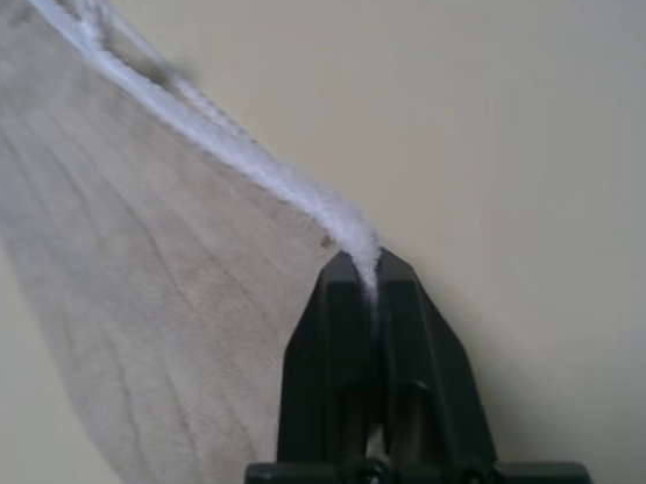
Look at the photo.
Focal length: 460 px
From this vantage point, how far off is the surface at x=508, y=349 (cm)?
14.5 cm
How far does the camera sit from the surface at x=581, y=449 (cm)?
13.5 cm
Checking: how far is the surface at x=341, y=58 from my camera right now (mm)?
182 mm
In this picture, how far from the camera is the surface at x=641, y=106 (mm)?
155 mm
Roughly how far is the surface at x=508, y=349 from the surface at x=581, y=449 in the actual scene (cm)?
3.4 cm
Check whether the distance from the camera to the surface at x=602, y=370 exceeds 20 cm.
No
